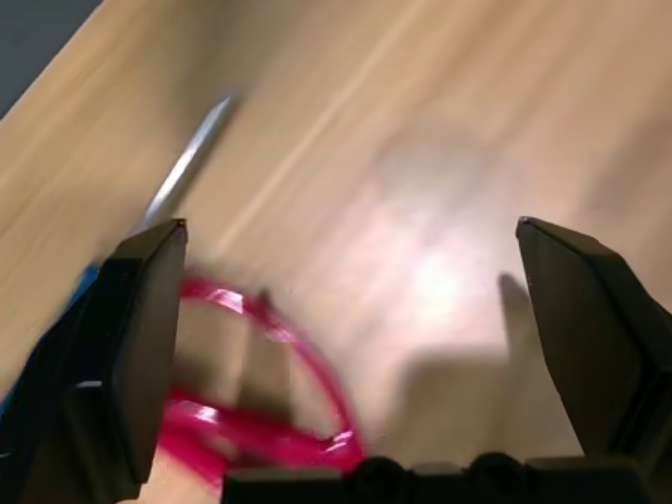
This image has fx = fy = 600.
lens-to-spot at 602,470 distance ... 63 mm
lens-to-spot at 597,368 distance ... 98 mm
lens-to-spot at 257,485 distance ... 62 mm
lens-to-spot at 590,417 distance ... 100 mm
